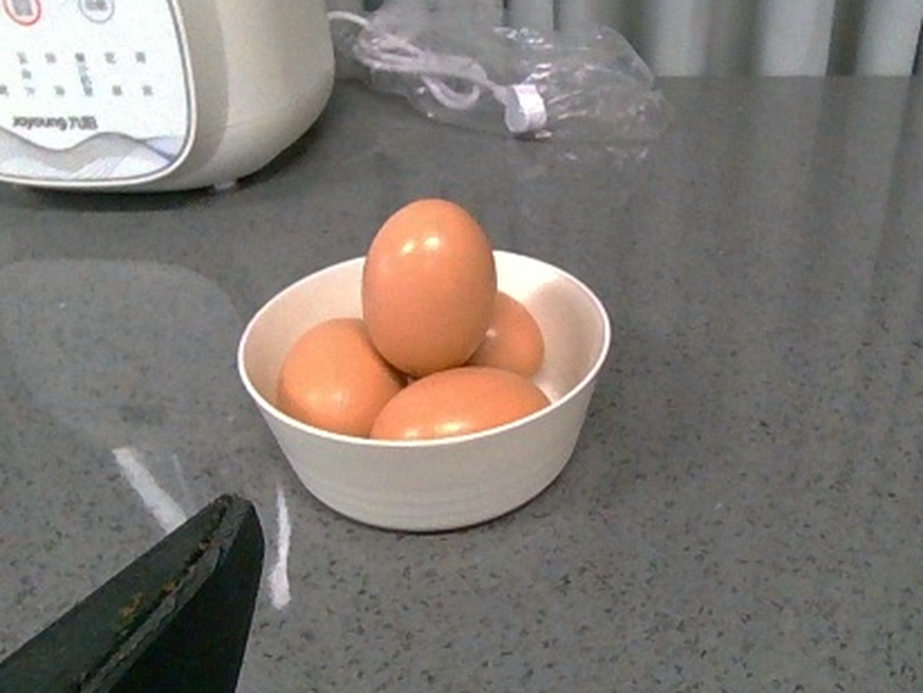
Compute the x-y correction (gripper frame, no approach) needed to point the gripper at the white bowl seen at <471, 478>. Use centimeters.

Left 3 cm / down 10 cm.

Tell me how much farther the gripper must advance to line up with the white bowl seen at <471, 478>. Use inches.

5 in.

